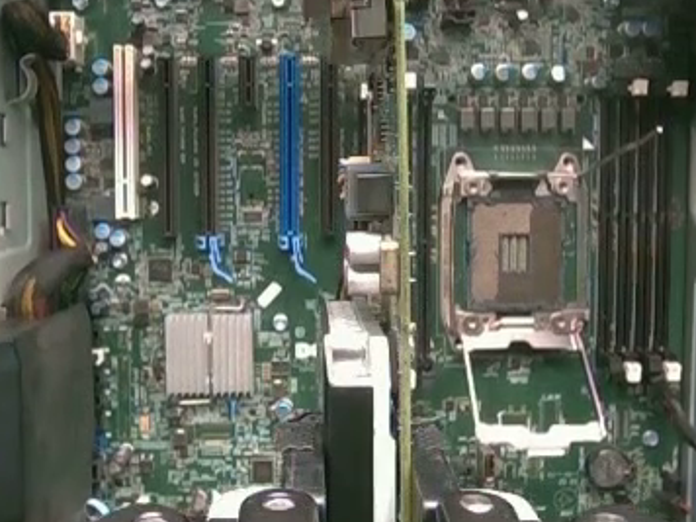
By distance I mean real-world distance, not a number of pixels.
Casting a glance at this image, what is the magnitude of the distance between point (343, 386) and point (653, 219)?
32.2cm

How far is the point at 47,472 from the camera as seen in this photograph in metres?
0.308

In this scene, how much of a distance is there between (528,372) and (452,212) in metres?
0.094

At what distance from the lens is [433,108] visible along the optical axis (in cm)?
39.3

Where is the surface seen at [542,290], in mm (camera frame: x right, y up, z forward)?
(100, -15, 404)

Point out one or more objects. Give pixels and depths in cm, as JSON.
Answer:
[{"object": "gpu", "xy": [356, 460], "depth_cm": 12.7}, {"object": "open CPU socket", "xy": [505, 255], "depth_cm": 40.1}]

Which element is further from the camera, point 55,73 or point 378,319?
point 55,73

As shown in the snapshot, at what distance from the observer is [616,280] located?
1.336ft

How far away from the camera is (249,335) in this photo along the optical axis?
1.295 feet

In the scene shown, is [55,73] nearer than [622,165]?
Yes

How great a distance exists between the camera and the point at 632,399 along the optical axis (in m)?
0.416

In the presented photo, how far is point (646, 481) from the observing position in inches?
16.64

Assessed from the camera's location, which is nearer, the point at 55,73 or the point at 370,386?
the point at 370,386

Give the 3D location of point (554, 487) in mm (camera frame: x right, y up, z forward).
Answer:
(109, -120, 420)

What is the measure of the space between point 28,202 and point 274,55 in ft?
0.461

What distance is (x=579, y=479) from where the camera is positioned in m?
0.420

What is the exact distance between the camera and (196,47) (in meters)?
0.383

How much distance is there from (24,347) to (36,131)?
126 mm
